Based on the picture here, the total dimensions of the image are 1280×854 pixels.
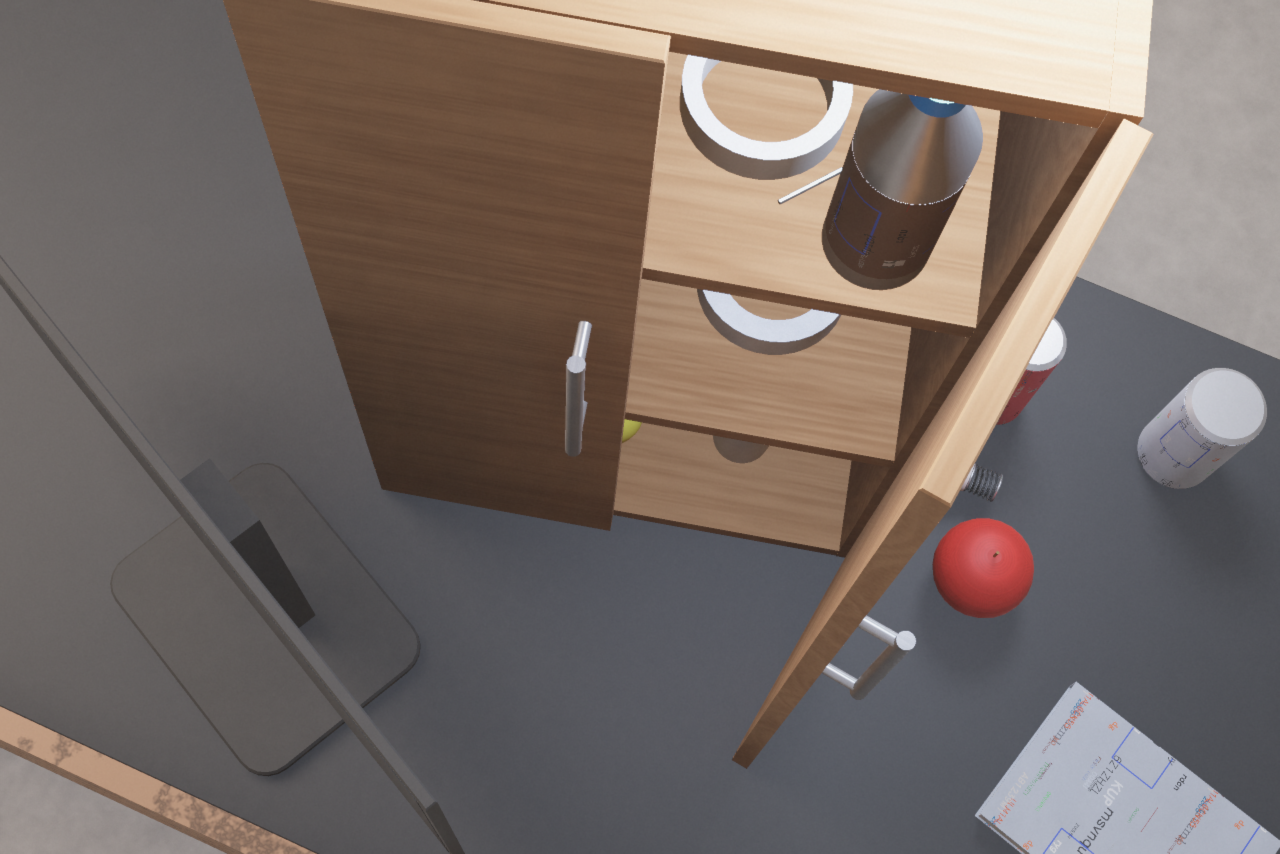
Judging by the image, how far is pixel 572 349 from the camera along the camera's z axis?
39.86 inches

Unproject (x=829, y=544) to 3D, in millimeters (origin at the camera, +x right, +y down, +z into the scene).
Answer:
(157, 97, 1361)

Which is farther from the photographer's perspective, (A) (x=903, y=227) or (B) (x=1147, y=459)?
(B) (x=1147, y=459)

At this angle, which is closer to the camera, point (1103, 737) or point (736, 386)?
point (736, 386)

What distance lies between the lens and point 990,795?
1.31 metres

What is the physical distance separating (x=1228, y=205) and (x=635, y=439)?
134.4 centimetres

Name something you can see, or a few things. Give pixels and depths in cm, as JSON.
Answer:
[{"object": "book", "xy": [1111, 793], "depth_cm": 130.0}]

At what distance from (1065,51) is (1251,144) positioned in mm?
1858

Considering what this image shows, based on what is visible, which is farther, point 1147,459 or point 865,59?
point 1147,459

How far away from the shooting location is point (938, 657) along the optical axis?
4.424 ft

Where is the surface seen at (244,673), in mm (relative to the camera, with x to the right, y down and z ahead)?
(-314, 196, 1306)

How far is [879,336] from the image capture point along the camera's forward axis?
1.17m

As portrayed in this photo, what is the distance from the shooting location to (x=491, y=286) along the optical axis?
3.100ft

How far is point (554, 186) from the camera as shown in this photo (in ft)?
2.68

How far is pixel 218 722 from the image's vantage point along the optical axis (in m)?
1.29

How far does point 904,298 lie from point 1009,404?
0.48 meters

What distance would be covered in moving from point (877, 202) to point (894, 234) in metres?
0.03

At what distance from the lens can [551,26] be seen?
700 mm
